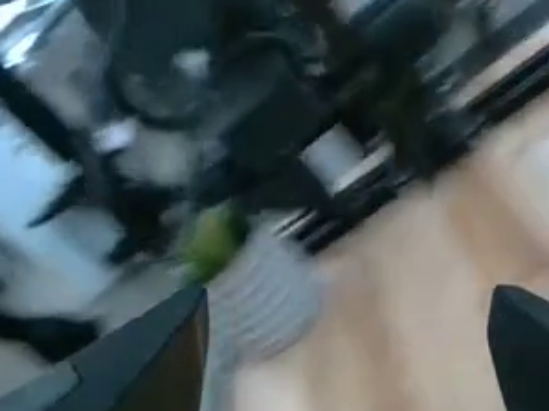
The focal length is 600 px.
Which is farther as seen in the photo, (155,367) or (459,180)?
(459,180)

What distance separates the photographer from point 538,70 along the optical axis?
753 mm

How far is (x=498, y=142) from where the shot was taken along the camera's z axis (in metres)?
0.719

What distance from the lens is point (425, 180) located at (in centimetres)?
77.3

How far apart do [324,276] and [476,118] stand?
0.948 ft

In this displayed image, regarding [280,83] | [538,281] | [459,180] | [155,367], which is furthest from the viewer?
[459,180]

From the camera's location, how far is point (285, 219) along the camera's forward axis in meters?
0.894

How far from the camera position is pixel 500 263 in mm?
551

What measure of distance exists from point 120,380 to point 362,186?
2.622ft

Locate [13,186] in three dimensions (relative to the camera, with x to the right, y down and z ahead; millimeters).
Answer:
(-1593, -116, 3704)

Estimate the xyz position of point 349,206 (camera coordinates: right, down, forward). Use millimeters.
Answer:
(106, 2, 830)

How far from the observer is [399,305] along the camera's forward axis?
2.009 ft

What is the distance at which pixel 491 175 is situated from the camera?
2.205 feet

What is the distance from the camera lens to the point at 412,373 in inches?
20.56

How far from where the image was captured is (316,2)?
23.64 inches

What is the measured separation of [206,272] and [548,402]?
1.996ft

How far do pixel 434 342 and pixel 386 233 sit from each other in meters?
0.227

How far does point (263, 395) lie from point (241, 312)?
95 mm

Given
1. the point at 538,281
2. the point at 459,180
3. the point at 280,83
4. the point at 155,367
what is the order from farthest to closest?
1. the point at 459,180
2. the point at 538,281
3. the point at 280,83
4. the point at 155,367

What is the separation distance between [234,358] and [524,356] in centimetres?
71.4

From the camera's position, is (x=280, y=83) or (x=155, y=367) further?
(x=280, y=83)

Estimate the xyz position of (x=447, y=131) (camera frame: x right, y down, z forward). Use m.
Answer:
(0.225, -0.096, 0.766)
